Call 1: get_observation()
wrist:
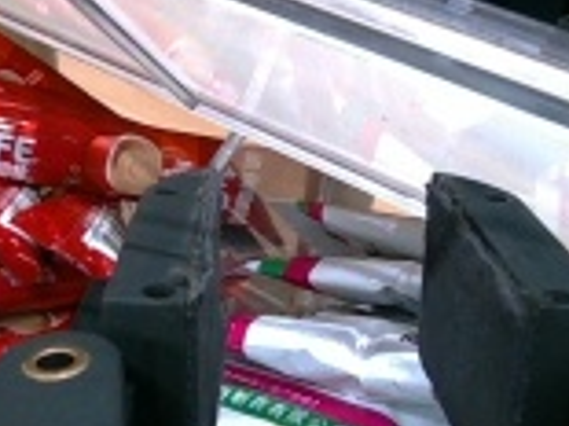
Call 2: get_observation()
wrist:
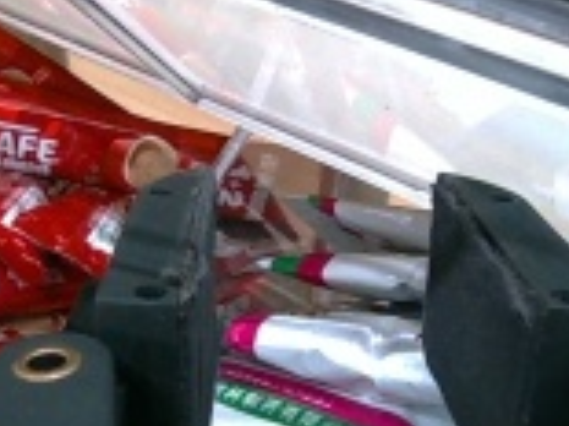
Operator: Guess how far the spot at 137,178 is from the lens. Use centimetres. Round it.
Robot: approximately 21 centimeters
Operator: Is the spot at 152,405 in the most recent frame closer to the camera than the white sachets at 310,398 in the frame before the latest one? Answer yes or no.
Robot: yes
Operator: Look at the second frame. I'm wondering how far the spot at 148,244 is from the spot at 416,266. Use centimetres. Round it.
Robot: approximately 9 centimeters
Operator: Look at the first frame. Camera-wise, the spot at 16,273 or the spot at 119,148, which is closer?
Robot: the spot at 16,273
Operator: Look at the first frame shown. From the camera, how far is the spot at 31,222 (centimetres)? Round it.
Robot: approximately 16 centimeters
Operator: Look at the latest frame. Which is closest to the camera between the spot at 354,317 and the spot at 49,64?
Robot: the spot at 354,317
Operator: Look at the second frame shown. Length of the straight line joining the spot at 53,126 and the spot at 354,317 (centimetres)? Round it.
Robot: approximately 10 centimeters
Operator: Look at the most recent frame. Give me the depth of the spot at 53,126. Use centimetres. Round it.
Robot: approximately 20 centimeters
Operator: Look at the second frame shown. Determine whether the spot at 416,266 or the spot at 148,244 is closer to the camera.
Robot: the spot at 148,244
